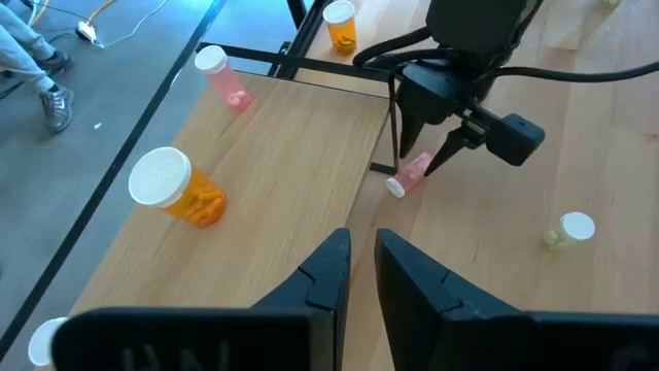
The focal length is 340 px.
**Question:** Identify the one closer to the camera: the pink medicine bottle at column 211, row 58 or the white cap at column 159, row 179.
**Answer:** the white cap

**Question:** Does the pink medicine bottle at column 211, row 58 measure less than 1 centimeter from side to side? Yes or no?
**Answer:** no

**Question:** Length of the pink medicine bottle at column 211, row 58 in centimetres? Roughly is fine.
**Answer:** 7 centimeters

**Question:** What is the distance between the white cap at column 159, row 179 and the pink medicine bottle at column 211, row 58, measured point to point in centimetres? Roughly is fine.
**Answer:** 12 centimeters

